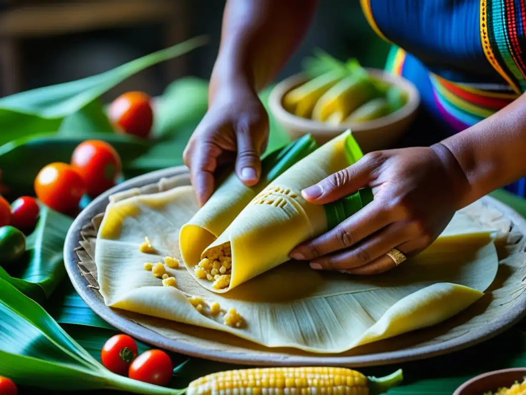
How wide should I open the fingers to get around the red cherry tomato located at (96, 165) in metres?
Roughly 0.047 m
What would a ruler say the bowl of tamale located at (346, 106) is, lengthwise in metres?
Roughly 0.170 m
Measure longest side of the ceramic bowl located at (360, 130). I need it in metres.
Roughly 0.153 m
